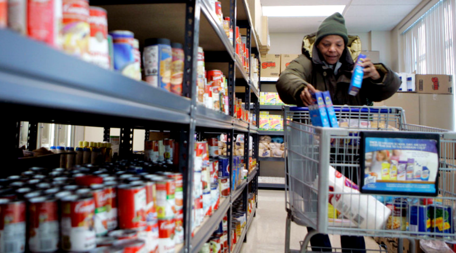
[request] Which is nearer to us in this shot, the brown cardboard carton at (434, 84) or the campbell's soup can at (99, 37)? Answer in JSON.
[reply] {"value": "campbell's soup can"}
